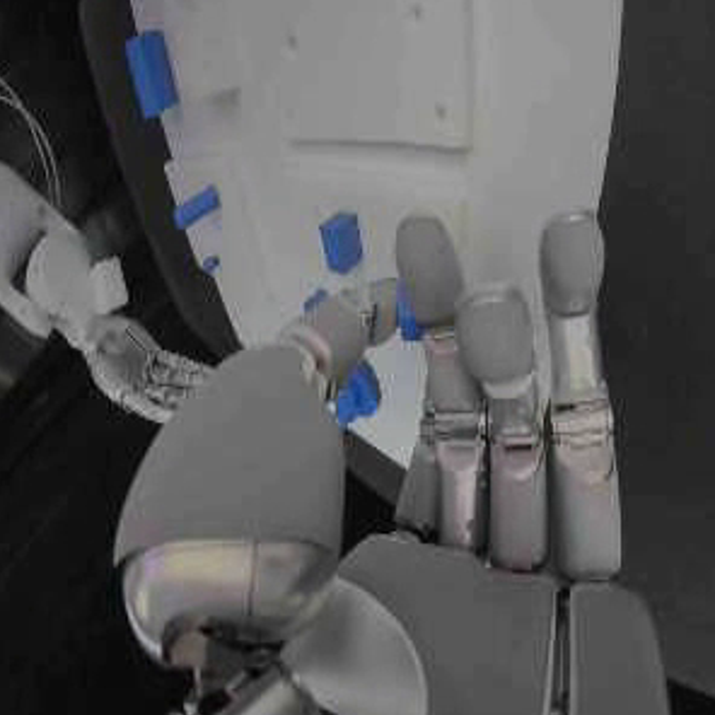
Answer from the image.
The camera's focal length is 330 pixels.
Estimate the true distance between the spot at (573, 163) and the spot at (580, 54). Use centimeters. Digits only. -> 3
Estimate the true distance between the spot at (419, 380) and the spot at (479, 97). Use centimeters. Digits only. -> 14
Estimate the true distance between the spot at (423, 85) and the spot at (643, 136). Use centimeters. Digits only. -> 8
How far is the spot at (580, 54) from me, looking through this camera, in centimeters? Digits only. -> 7
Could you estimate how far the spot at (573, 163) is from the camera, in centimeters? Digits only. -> 9
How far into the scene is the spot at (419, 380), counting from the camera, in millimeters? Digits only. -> 209
